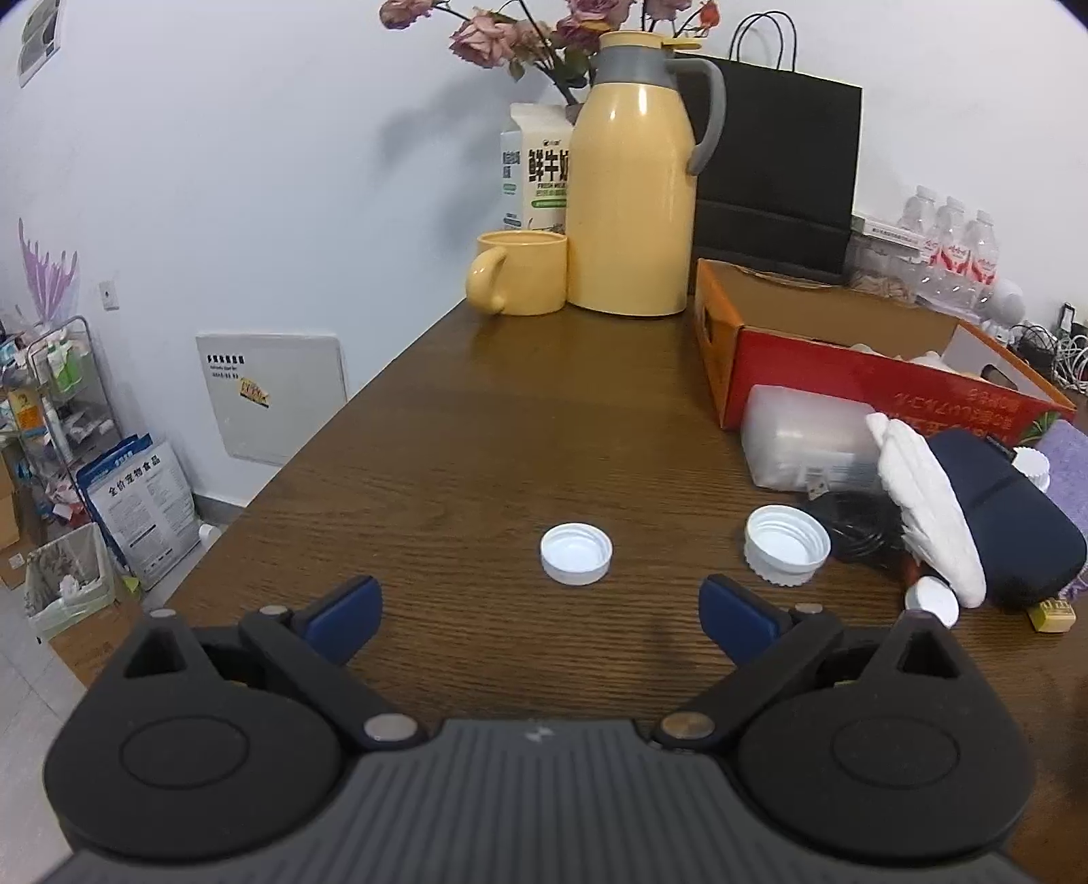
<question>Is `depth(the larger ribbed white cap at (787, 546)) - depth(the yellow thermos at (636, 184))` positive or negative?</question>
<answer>negative</answer>
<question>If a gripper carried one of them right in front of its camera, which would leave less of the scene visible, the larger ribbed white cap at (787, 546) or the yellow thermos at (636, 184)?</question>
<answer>the yellow thermos</answer>
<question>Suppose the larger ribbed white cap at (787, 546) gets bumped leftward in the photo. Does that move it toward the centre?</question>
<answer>yes</answer>
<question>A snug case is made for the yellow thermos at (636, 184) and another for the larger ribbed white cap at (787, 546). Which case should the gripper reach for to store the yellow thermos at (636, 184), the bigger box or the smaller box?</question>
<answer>the bigger box</answer>
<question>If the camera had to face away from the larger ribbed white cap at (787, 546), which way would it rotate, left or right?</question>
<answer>left</answer>
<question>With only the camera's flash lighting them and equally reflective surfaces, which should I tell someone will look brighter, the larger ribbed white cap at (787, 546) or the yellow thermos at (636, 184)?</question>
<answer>the larger ribbed white cap</answer>
